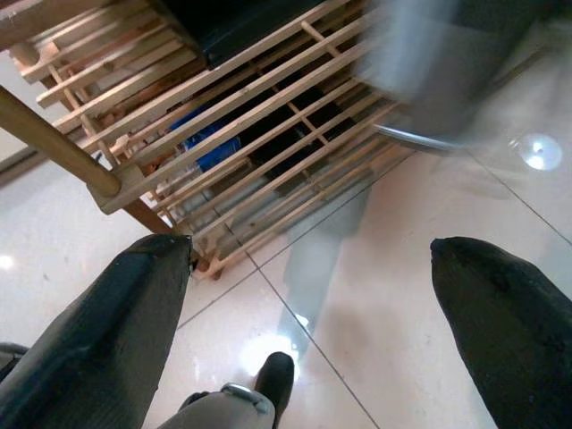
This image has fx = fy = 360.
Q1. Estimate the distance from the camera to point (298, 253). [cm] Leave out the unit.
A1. 75.1

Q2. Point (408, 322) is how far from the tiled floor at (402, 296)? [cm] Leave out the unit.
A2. 4.9

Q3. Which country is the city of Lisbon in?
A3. Portugal.

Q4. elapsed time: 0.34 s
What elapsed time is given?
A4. The elapsed time given is 0.34 seconds.

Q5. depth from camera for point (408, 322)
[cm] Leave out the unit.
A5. 68.7

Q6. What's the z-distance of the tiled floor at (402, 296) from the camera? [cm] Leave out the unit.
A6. 70.6

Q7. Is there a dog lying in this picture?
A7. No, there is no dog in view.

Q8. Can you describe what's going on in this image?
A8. A camera between two dark gripper fingers looks down at a slatted wooden rack on a shiny, pale tiled floor, with a person's foot in a dark shoe near the bottom and a blurry grey shape at the upper right.

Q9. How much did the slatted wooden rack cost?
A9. The photo can't tell me that.

